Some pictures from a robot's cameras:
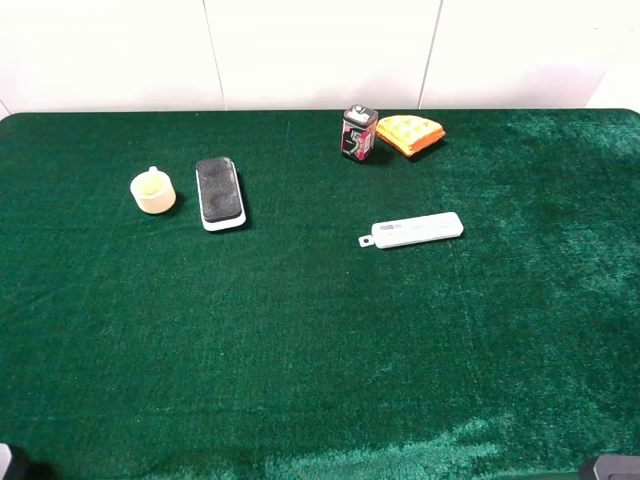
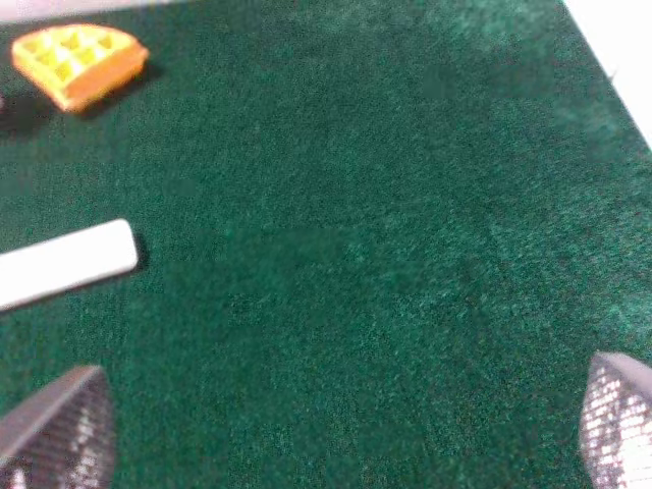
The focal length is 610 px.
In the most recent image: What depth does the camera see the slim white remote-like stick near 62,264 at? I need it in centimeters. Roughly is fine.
Around 44 cm.
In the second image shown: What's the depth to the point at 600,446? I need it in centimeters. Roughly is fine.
Around 11 cm.
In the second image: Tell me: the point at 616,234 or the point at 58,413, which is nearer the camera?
The point at 58,413.
